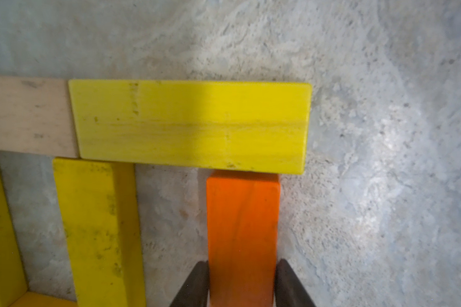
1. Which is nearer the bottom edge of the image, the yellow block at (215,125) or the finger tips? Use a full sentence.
The finger tips are nearer the bottom of the image than the yellow block at (215,125).
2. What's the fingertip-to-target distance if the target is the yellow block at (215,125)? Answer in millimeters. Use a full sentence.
The distance from the fingertips to the yellow block at (215,125) is 62 mm.
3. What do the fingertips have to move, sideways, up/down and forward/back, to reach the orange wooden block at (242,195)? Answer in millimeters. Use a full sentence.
To land the fingertips on the orange wooden block at (242,195), translate the gripper 0 mm to the left, 38 mm up and 0 mm back.
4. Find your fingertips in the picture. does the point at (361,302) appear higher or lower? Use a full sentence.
In the picture, the point at (361,302) appears lower than the fingertips.
